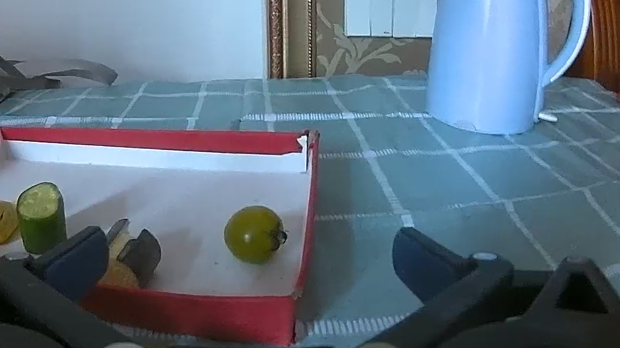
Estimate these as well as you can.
> Ranked by vertical place in the image, with rank 1 nearest the top edge, which of the yellow-green round fruit @ (x=255, y=234) or the blue kettle has the lower-numbered rank?
The blue kettle
> If the items were numbered upward starting from the bottom of the picture, which of the blue kettle or the yellow-green round fruit @ (x=255, y=234) gets the larger number?
The blue kettle
> Is more or less of the red shallow box @ (x=177, y=185) found on the photo's right half than on its left half?
Less
> Suppose the yellow-green round fruit @ (x=255, y=234) slid a tiny bit left within the picture. Would its on-screen distance from the blue kettle grow?
Yes
> To drag a cursor across this photo from the yellow-green round fruit @ (x=255, y=234) to the blue kettle, which way would you move the mouse, right or left?
Right
> Centered and lined up on top of the blue kettle, would the yellow-green round fruit @ (x=255, y=234) extend past both ends of it?
No
